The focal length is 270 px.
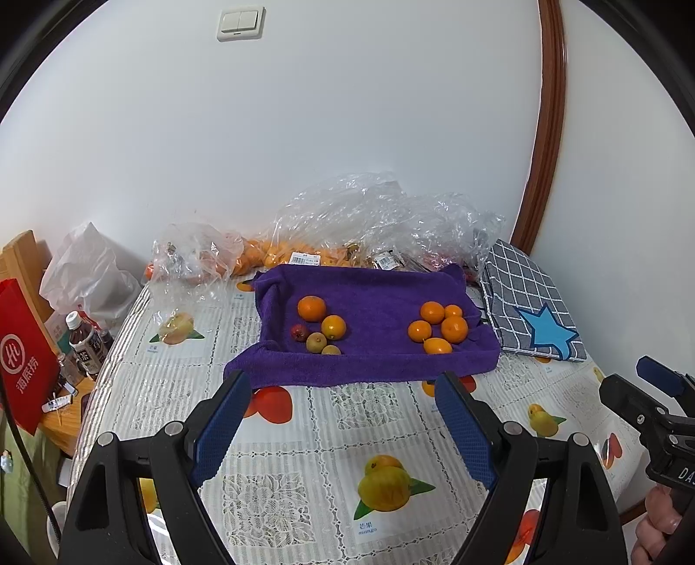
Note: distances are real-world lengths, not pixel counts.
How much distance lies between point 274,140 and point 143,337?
432mm

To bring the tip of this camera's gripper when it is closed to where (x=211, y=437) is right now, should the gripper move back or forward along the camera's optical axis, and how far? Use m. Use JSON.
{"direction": "back", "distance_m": 0.061}

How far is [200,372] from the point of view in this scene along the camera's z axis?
292mm

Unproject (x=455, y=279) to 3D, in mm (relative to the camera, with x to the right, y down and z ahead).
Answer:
(217, -41, 488)

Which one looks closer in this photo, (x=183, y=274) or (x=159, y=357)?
(x=159, y=357)

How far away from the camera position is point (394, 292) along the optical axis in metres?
0.480

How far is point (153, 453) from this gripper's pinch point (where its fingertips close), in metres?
0.095

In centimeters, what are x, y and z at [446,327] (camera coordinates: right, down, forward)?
(15.3, 4.0, 37.8)

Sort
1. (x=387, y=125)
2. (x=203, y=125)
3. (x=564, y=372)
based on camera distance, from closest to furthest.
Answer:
(x=564, y=372), (x=203, y=125), (x=387, y=125)

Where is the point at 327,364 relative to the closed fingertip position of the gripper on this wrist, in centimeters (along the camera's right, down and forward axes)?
(-1.8, 3.8, 16.8)

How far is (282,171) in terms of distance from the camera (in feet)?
1.621

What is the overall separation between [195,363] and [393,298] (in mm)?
337

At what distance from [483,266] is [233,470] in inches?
21.38

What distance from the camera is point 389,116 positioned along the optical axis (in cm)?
46.4

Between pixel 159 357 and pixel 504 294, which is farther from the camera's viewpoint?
pixel 504 294

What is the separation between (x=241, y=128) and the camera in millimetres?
423

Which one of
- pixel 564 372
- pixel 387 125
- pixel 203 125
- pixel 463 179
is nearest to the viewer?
pixel 564 372

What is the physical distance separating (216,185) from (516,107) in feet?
2.577

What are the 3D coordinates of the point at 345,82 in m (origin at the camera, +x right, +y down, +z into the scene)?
(0.003, -0.440, 0.407)

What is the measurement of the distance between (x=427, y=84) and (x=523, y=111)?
12.58 inches

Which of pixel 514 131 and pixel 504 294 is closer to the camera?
pixel 504 294

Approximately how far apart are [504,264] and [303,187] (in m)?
0.471

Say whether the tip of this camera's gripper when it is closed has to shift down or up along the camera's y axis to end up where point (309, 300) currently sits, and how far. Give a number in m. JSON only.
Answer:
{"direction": "up", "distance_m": 0.036}

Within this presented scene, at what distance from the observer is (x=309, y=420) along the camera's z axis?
268 mm

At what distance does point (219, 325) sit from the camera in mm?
364

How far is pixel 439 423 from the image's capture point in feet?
0.907

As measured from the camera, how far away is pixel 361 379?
31.2 cm
